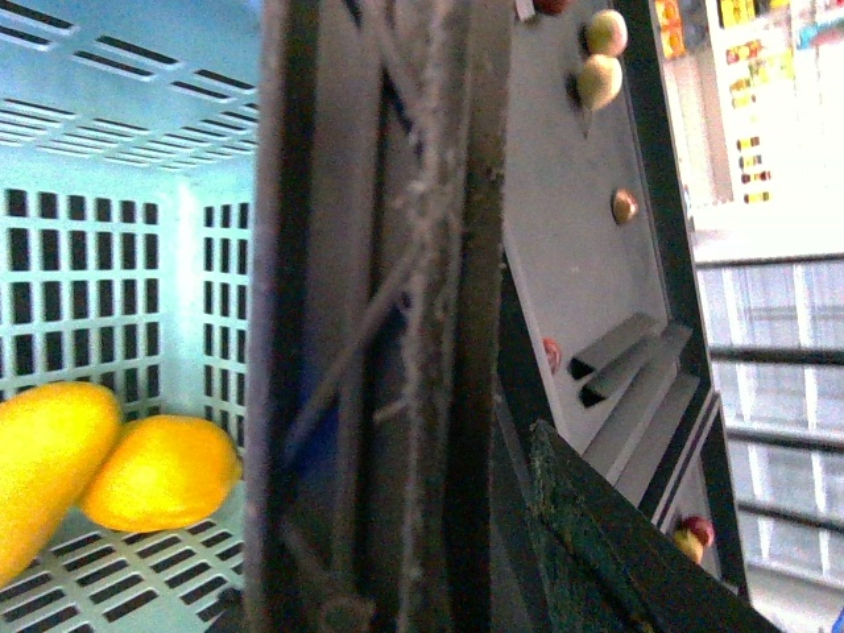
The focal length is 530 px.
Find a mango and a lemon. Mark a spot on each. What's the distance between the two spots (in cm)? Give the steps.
Mango: pixel (46, 462), depth ≈ 25.0 cm
Lemon: pixel (165, 471), depth ≈ 29.1 cm
Difference across the image ≈ 4.1 cm
Depth difference = 29.1 - 25.0 = 4.1 cm
Distance = √(difference across the image² + depth difference²) = √(4.1² + 4.1²) = 5.8 cm
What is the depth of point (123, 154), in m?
0.293
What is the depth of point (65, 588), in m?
0.263
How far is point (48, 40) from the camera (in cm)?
17.2
